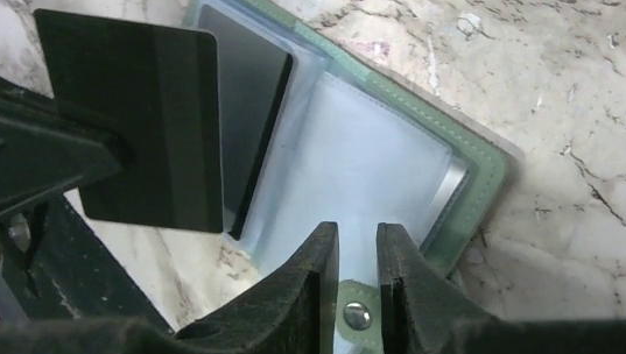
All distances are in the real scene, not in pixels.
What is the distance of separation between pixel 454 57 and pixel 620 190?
63 millimetres

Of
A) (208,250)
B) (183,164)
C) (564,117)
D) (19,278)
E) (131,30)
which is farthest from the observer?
(19,278)

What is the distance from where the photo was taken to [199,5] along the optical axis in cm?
21.4

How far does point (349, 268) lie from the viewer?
0.607 feet

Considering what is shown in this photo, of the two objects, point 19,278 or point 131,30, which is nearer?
point 131,30

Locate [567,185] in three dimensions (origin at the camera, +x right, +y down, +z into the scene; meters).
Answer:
(0.073, 0.003, 0.137)

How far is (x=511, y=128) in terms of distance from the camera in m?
0.146

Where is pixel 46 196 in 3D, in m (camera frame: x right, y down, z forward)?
(-0.092, 0.007, 0.189)

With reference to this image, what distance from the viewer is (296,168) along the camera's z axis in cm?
19.7

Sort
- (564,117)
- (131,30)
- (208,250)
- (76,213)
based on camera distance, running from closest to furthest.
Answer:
(564,117), (131,30), (208,250), (76,213)

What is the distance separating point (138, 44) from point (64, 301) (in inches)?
10.76

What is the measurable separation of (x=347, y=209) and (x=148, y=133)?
73 mm

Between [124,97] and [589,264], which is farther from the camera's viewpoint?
[124,97]

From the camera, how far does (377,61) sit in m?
0.175

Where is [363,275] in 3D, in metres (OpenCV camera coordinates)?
(0.018, 0.035, 0.181)

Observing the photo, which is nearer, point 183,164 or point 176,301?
point 183,164

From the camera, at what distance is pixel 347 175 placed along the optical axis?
18.2cm

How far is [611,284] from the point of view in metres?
0.132

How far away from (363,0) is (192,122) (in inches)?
2.83

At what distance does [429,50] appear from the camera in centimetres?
16.0

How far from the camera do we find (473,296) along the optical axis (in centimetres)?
16.2

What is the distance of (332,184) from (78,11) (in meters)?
0.211

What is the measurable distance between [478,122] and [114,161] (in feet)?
0.401
